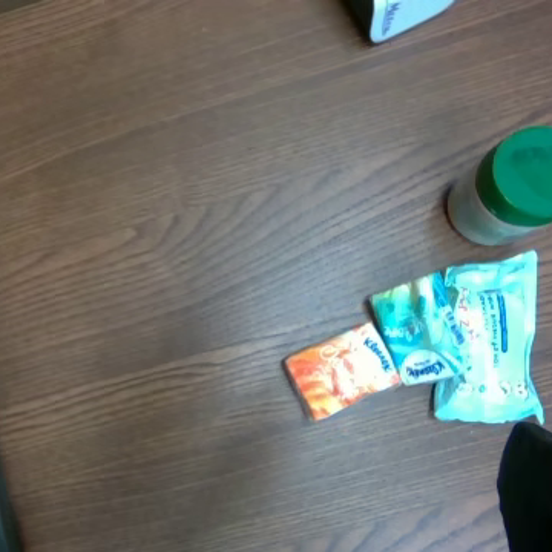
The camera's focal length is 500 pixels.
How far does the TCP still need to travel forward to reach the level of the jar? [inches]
Around 10.0 inches forward.
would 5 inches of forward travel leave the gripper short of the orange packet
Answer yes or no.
yes
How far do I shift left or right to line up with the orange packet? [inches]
4.2 inches to the right, approximately.
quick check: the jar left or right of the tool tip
Right, as far as I can tell.
